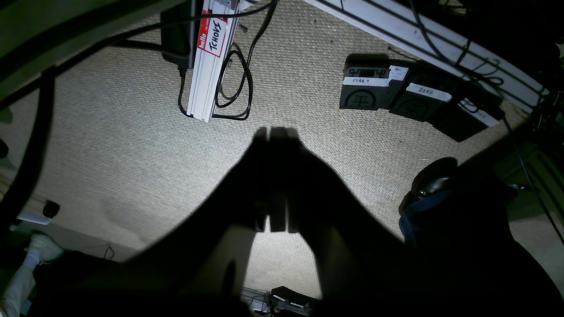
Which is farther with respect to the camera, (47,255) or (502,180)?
(47,255)

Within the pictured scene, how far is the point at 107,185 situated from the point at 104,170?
0.109 m

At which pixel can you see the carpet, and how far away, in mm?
(132,132), 791 mm

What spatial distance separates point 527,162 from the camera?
53.6cm

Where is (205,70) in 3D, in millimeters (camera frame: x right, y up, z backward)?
(-172, 197, -536)

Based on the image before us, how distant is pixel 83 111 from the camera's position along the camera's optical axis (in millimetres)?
755

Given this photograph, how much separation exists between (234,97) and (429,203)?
0.633m

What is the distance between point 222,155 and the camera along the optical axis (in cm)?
80.1

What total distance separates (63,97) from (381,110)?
3.040 feet

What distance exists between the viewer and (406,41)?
0.440m

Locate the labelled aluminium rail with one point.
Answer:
(206, 57)

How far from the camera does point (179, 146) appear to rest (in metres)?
0.803

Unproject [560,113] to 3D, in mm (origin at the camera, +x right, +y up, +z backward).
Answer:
(550, 90, -467)

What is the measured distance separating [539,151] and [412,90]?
30.7 centimetres

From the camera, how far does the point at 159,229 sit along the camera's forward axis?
1216 millimetres

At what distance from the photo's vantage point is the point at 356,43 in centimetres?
50.6

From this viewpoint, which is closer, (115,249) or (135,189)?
(135,189)

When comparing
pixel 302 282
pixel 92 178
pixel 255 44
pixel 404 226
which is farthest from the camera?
pixel 302 282

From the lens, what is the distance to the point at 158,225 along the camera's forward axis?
119.6 cm
